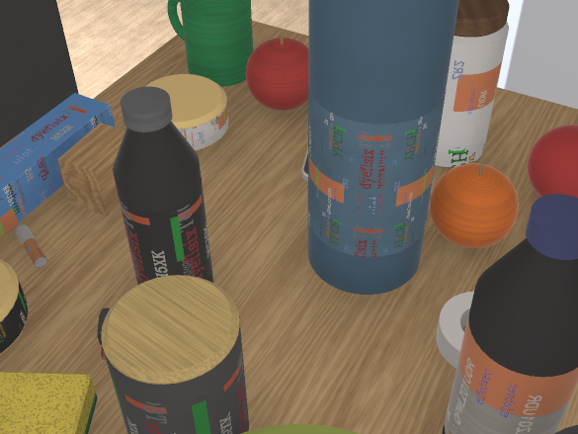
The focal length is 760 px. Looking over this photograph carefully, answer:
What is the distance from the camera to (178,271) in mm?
529

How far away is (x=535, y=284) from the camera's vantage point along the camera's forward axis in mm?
351

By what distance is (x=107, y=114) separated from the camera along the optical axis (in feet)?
2.24

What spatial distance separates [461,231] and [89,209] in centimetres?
30.4

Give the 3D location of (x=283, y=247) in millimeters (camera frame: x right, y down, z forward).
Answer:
(-5, 24, 602)

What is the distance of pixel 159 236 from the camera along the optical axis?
1.653 ft

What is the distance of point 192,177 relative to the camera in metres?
0.49

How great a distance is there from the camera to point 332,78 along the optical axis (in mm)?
452

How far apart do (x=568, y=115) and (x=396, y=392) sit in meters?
0.37

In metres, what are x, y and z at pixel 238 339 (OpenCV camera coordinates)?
(-0.027, 0.066, 0.408)

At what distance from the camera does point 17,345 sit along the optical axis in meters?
0.54

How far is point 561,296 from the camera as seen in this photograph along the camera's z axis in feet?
1.15

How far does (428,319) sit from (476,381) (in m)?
0.15

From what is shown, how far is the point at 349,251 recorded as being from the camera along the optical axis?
538 millimetres

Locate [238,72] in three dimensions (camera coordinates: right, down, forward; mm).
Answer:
(-51, -145, 767)
